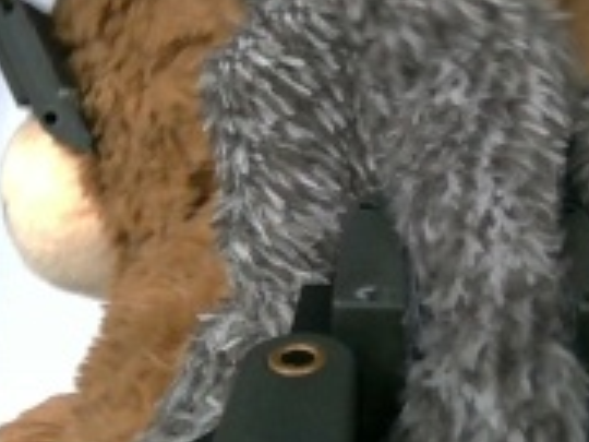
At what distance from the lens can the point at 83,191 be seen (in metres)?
0.185

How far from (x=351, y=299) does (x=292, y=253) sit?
24mm

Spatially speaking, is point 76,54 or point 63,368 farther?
point 63,368

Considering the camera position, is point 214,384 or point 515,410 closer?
point 515,410

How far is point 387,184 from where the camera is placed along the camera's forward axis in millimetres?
94

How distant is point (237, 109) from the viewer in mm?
117

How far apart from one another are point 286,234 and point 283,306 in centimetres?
1.1

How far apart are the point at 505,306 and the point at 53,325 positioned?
231 mm

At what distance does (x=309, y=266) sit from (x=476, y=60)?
0.118 feet

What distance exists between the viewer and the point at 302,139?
4.24 inches

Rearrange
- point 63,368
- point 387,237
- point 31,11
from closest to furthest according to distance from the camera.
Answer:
point 387,237 → point 31,11 → point 63,368

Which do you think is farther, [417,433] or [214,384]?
[214,384]

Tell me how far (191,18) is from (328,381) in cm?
13.3

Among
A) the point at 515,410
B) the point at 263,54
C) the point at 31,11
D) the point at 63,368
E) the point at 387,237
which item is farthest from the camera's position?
the point at 63,368

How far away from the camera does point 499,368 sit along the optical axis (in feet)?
0.225

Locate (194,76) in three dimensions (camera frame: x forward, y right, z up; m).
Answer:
(0.171, -0.023, 0.034)

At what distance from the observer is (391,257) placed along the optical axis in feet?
0.275

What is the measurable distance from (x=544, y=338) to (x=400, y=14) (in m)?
0.060

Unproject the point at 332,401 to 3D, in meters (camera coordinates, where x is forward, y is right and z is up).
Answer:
(0.064, 0.004, -0.016)

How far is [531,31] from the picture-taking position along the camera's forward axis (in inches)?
3.73

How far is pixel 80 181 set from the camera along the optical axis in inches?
7.27

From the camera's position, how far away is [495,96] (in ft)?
0.291

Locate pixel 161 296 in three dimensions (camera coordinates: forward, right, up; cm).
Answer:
(15.9, -2.8, -1.6)
